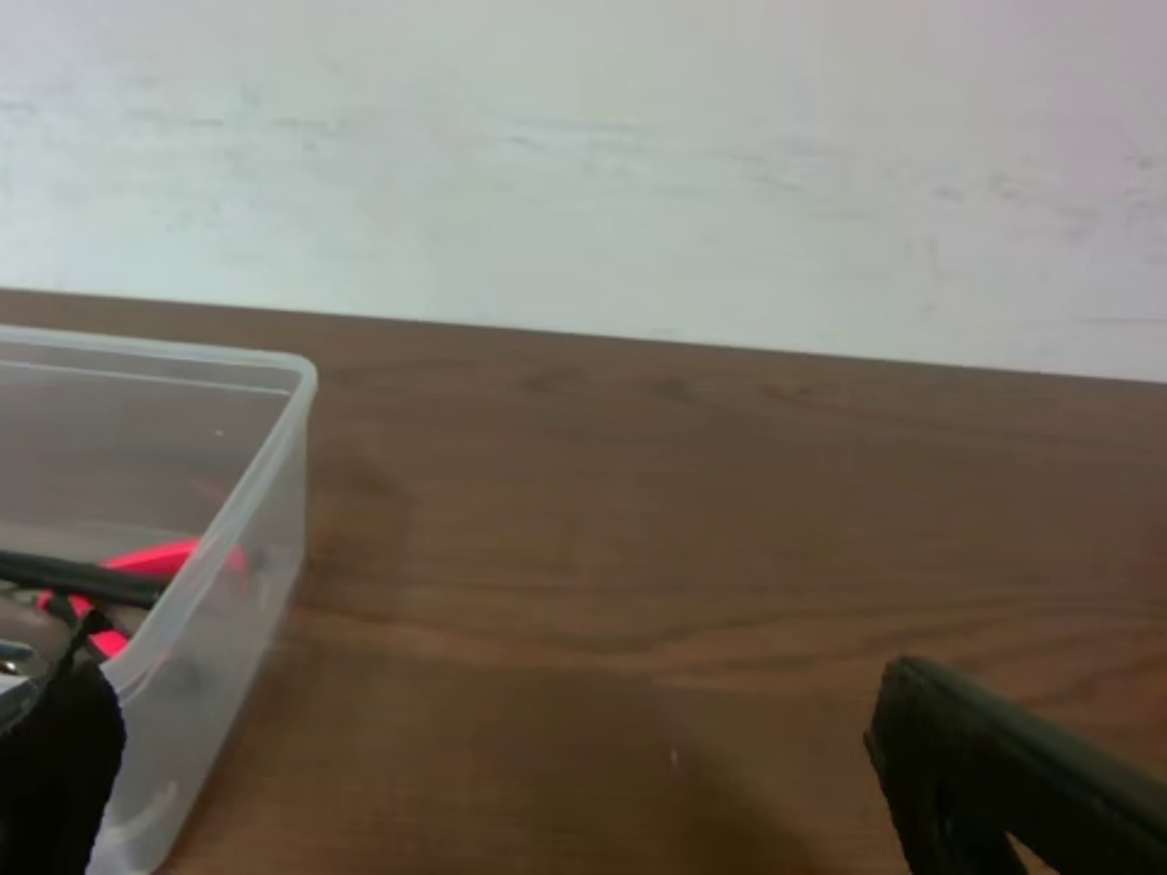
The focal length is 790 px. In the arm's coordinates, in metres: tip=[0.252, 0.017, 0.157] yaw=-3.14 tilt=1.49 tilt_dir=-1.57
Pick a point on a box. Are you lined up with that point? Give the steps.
Box: pixel (66, 446)
Where the gripper would land if it went straight down: below the image
Offset right in the image ≈ -0.191 m
Offset up in the image ≈ 0.240 m
Image right, in the arm's axes = (cos(yaw), sin(yaw)) = (cos(-3.14), sin(-3.14)) = (-1.000, -0.002)
Image up, in the arm's axes = (-sin(yaw), cos(yaw)) = (0.002, -1.000)
Move = offset right × image right + offset up × image up = -0.191 × (-1.000, -0.002) + 0.240 × (0.002, -1.000) = (0.191, -0.240) m
Target = tip + move = (0.252, 0.017) + (0.191, -0.240) = (0.443, -0.223) m
Length of the move = √(0.191² + (-0.240)²) = 0.307 m
Lined up (within 0.02 m)? 0.307 ≥ 0.02, so no
